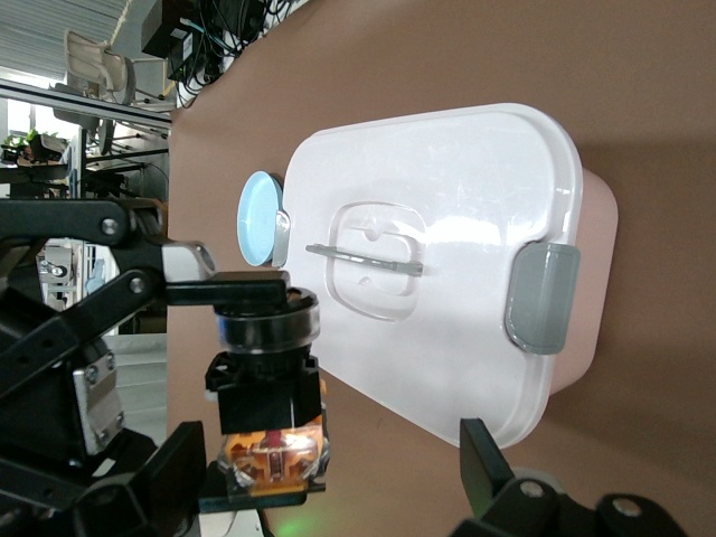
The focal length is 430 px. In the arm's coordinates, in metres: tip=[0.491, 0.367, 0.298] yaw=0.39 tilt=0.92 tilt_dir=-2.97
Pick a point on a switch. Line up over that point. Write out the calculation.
Switch: pixel (270, 421)
Where the gripper would land: (332, 427)
Offset right in the image ≈ 0.012 m, ignoring height (the point only appears left of the landing spot because of the viewpoint)
Offset up in the image ≈ 0.011 m
Image right, in the arm's axes = (cos(yaw), sin(yaw)) = (cos(0.39), sin(0.39)) = (0.925, 0.380)
Image up, in the arm's axes = (-sin(yaw), cos(yaw)) = (-0.380, 0.925)
Move = offset right * image right + offset up * image up = 0.012 * (0.925, 0.380) + 0.011 * (-0.380, 0.925) = (0.007, 0.015) m
Goal = tip + move = (0.491, 0.367) + (0.007, 0.015) = (0.498, 0.382) m
Distance to move = sqrt(0.007^2 + 0.015^2) = 0.017 m
Already lined up (within 0.02 m)? 0.017 < 0.02, so yes
